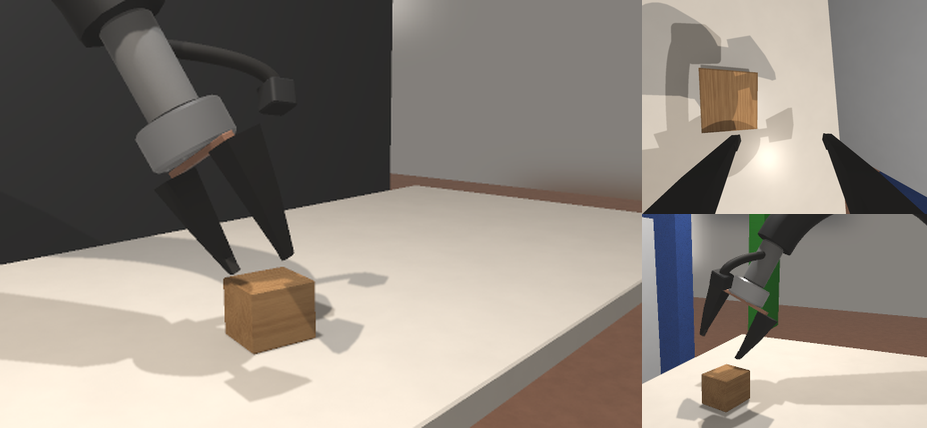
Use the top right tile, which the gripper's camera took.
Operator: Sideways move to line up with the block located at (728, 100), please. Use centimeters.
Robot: I'd say 5.3 cm left.
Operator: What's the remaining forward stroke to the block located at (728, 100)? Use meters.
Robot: Around 0.021 m to go.
